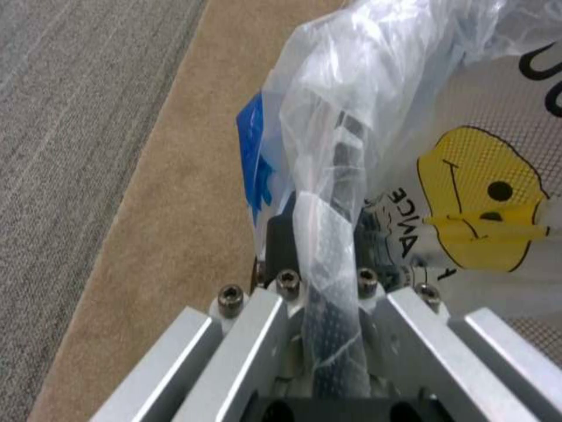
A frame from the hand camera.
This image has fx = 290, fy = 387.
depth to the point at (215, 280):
44.4 centimetres
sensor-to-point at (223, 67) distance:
61.9 centimetres
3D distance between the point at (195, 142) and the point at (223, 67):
16.9 centimetres
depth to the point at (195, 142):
53.1 centimetres
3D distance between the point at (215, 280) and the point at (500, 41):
39.5 centimetres
